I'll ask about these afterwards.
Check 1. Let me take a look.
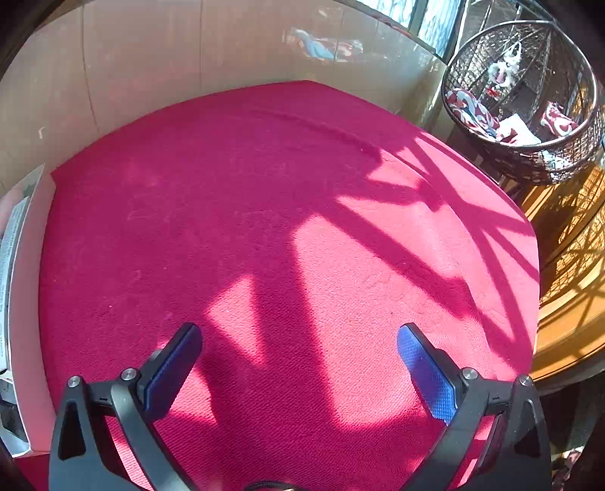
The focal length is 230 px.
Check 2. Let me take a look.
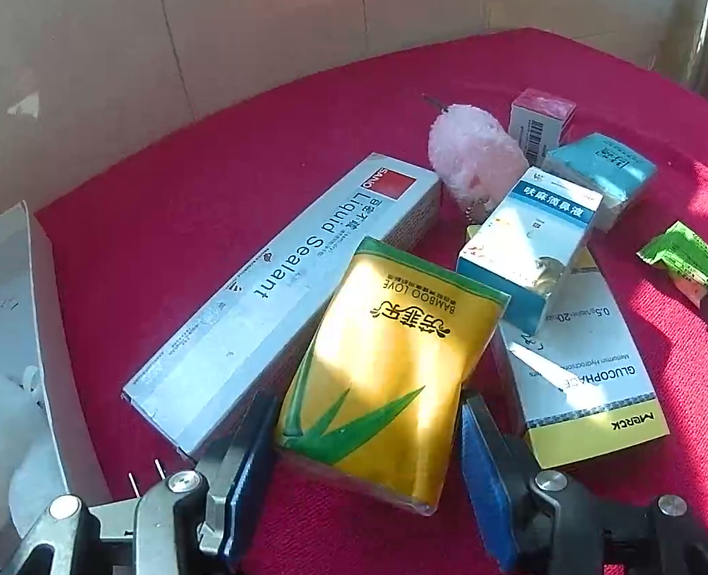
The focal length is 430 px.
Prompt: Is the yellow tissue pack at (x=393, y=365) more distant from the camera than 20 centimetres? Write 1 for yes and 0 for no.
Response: 0

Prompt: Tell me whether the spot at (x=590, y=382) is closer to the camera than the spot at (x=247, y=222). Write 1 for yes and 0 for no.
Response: 1

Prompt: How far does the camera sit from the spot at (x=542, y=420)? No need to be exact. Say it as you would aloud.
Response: Thirteen centimetres.

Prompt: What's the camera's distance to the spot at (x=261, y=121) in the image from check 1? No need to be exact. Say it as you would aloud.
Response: Twenty-four centimetres.

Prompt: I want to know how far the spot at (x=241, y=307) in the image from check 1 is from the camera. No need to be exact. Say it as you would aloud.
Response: Thirteen centimetres.

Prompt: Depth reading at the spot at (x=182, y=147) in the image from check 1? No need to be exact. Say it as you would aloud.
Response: Nineteen centimetres.

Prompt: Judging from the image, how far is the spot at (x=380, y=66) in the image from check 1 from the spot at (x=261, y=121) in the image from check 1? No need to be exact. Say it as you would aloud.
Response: Seventy-six centimetres.

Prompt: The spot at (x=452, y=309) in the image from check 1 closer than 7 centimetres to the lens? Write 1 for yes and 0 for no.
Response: 0

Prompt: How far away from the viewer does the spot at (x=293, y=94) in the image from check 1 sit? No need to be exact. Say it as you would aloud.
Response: Thirty-one centimetres.

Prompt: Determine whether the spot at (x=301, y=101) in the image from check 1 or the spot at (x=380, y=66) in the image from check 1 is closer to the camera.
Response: The spot at (x=301, y=101) in the image from check 1.

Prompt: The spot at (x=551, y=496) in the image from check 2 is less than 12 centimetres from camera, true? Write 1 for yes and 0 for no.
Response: 1

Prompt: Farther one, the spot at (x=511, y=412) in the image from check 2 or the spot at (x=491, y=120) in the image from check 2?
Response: The spot at (x=491, y=120) in the image from check 2.

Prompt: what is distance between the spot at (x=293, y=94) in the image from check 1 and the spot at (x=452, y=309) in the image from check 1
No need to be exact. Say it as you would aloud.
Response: Thirty-six centimetres.

